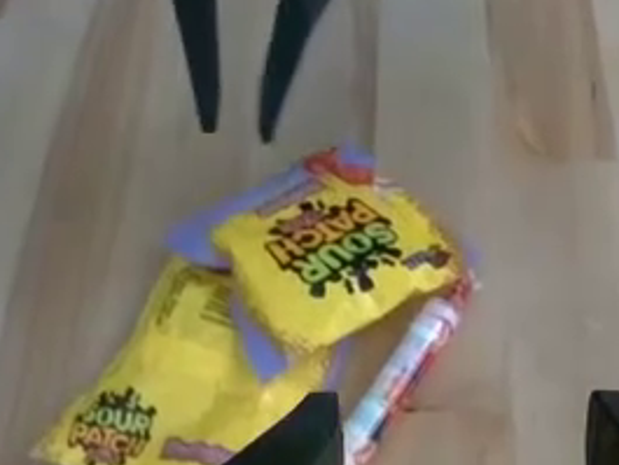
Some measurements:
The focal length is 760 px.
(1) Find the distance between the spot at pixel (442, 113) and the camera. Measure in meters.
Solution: The camera is 0.284 meters from the spot at pixel (442, 113).
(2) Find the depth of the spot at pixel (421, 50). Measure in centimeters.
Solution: 30.4 centimeters or so.
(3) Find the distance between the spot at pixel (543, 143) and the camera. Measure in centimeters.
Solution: The camera is 26.8 centimeters from the spot at pixel (543, 143).
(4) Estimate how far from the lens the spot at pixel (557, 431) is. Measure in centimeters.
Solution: Approximately 20.8 centimeters.
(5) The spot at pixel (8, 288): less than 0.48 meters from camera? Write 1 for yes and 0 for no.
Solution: 1
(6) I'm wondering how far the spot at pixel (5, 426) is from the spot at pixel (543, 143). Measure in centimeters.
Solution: Roughly 20.0 centimeters.
